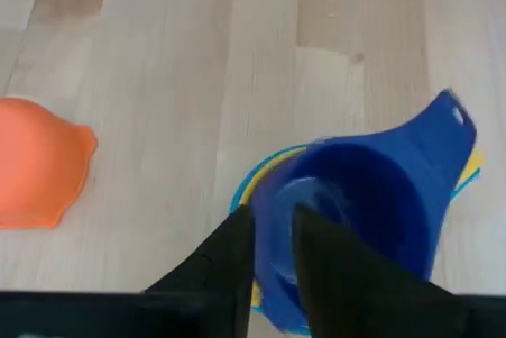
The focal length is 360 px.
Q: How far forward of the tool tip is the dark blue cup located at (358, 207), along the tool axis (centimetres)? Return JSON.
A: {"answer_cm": 6.6}
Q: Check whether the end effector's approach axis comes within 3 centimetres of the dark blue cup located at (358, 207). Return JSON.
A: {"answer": false}
